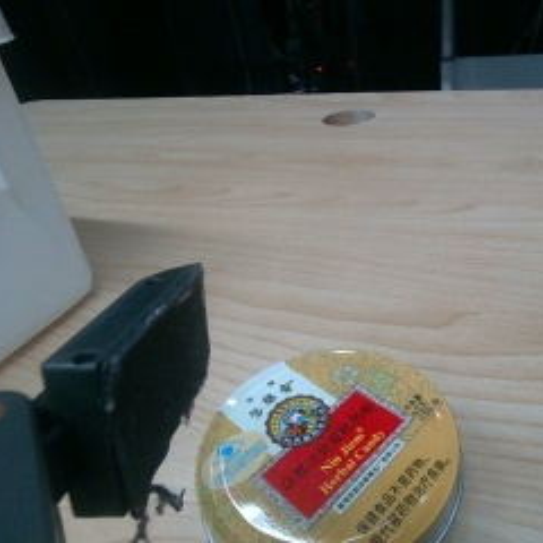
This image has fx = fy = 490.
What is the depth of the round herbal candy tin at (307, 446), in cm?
13.2
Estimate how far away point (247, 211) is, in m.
0.314
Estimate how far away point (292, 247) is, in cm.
26.9
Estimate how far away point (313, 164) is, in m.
0.371
